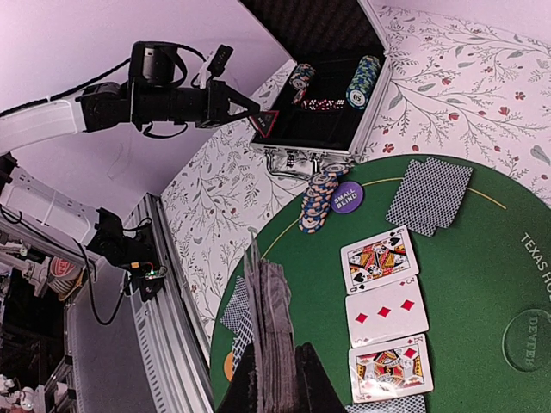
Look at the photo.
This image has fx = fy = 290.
(1) Length of the straight line joining the spot at pixel <47, 104> and the spot at pixel <164, 153> (inches)? Tell me briefly.
Solution: Just about 15.3 inches.
(2) In the actual world, the spot at pixel <318, 226> is how far from the spot at pixel <148, 225> (inches)? Tell me briefly.
Solution: About 17.3 inches.
(3) Let me know the depth of the spot at pixel <148, 225>. Use inches. Tell me briefly.
Solution: 25.2 inches.
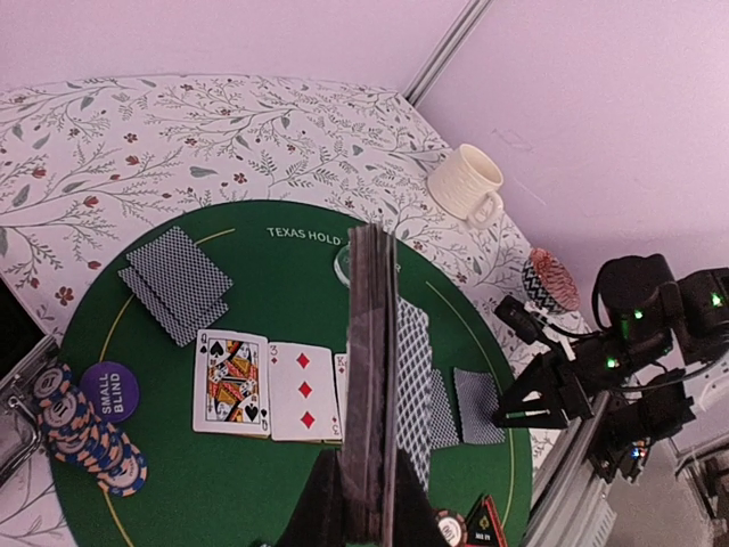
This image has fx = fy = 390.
(4) Length of the straight line joining the spot at pixel <92, 409> and the spot at pixel <637, 457> (inches)? Tell me briefly.
Solution: Just about 28.8 inches.
(5) In the actual world, the spot at pixel <473, 192> is how far from the spot at pixel <419, 370> (inches)? Tell me briefly.
Solution: About 18.7 inches.
(6) Let me know the depth of the spot at pixel <419, 370>. Use inches. Tell me briefly.
Solution: 5.2 inches.
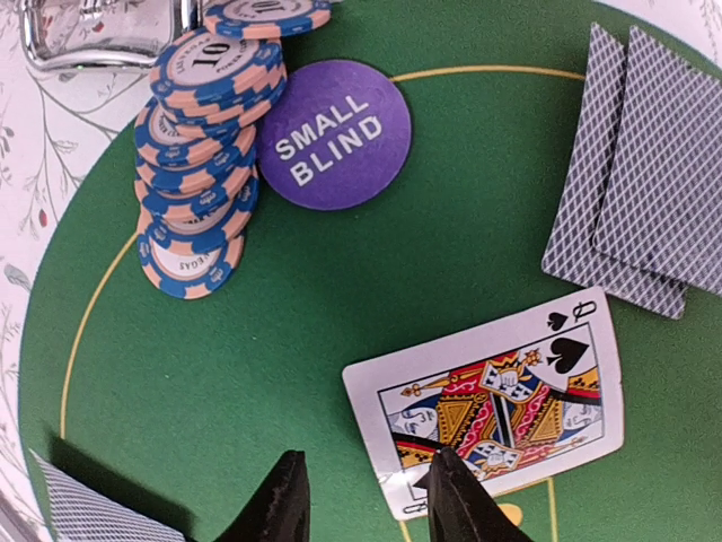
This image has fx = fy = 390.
(7) Length of the straight line joining the spot at pixel <251, 411> and the spot at pixel <636, 401> (inches)? Tell me briefly.
Solution: Just about 5.2 inches.
(8) In the actual world, the spot at pixel <481, 62> is how far from the spot at pixel <253, 482> (inches)? Tell me briefly.
Solution: About 6.3 inches.
(9) Let me know the depth of the spot at pixel <253, 482>. Use inches. Tell me briefly.
Solution: 4.6 inches.
